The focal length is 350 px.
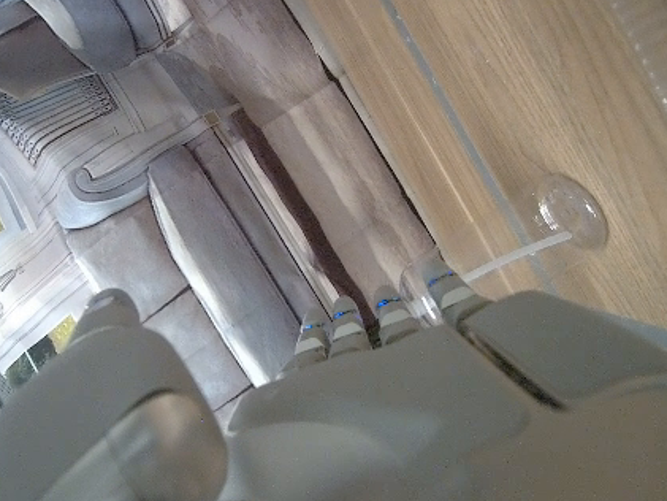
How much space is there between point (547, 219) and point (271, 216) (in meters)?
0.380

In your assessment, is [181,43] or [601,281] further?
[181,43]

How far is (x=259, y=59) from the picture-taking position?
2.114ft

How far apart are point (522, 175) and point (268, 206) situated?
14.35 inches

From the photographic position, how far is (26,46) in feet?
1.918

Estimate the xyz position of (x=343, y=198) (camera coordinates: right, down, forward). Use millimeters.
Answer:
(11, -82, 635)

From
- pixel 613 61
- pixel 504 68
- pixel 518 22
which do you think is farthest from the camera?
pixel 504 68

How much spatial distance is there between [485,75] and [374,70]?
0.785ft

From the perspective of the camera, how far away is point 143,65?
61.3cm

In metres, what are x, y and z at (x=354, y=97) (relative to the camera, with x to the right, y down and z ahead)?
(0.030, -0.253, 0.663)

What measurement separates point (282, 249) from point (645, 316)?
0.431m

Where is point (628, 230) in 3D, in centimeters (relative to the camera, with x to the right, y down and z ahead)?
(19.8, -1.1, 28.3)

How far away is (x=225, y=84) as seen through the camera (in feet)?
2.073

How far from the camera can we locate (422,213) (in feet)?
2.255

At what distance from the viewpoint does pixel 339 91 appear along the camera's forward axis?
66.2 centimetres

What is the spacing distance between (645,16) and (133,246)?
0.592 m

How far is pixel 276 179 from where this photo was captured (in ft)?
1.964

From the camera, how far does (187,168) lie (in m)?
0.560

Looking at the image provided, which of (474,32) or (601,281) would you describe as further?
(601,281)

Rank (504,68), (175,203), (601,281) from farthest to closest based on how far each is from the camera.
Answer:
(175,203) → (601,281) → (504,68)

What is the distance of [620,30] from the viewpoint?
21.1cm

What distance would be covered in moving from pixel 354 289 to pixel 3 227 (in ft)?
2.109

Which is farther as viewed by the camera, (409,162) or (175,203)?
(409,162)
